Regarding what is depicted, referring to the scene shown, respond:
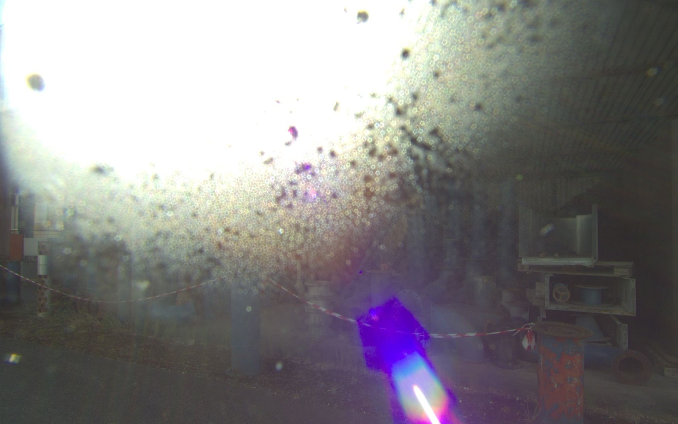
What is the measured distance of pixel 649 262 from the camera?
206 inches

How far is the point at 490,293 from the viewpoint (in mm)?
6295

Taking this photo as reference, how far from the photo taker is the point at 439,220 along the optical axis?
774 centimetres

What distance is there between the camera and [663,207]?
182 inches

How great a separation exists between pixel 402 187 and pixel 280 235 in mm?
6389

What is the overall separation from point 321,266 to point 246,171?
903 centimetres

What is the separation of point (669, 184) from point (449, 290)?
3.14m

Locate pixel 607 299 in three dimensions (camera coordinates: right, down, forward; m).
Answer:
(3.31, 1.04, 4.75)

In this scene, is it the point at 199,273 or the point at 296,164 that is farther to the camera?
the point at 296,164

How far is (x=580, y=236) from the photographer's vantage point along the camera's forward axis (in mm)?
6004

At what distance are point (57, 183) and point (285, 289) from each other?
7.37 metres

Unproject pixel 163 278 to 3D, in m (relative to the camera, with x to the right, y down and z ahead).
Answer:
(-3.13, 1.14, 6.82)

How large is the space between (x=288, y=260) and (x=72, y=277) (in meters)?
4.71

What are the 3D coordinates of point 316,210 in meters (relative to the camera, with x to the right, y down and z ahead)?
(-1.20, -0.09, 20.99)

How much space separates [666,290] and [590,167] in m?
12.6

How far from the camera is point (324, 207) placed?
20887mm

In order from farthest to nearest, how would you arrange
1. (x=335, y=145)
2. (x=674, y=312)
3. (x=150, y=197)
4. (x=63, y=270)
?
(x=335, y=145)
(x=150, y=197)
(x=63, y=270)
(x=674, y=312)

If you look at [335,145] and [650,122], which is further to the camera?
[335,145]

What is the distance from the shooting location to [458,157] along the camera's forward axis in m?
15.0

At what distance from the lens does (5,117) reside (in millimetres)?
8357

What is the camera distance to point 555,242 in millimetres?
6617

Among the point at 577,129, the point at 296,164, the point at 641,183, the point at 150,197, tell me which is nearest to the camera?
the point at 641,183

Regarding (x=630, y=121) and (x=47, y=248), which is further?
(x=630, y=121)
